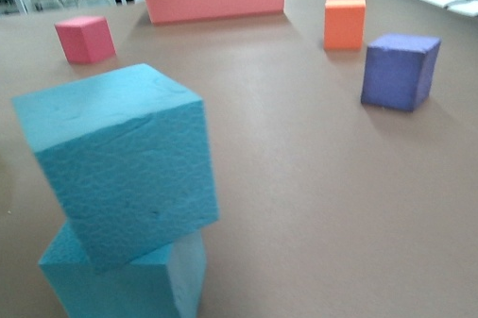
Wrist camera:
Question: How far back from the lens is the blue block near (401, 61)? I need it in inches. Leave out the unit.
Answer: 14.4

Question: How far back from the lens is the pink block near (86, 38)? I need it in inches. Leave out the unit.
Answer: 23.3

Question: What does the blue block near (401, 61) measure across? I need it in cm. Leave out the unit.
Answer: 7.2

